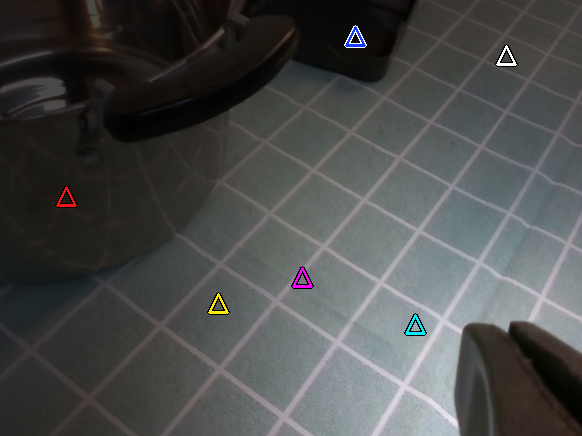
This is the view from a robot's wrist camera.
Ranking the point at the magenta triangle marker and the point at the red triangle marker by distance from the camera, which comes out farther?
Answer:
The more distant is the point at the magenta triangle marker.
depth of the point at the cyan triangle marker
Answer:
0.318 m.
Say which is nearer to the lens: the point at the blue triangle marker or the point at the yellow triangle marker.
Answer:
It's the point at the yellow triangle marker.
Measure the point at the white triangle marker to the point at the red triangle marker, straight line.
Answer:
approx 0.403 m
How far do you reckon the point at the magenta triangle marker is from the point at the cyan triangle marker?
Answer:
approx 0.071 m
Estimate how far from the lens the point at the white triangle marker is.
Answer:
Maybe 0.488 m.
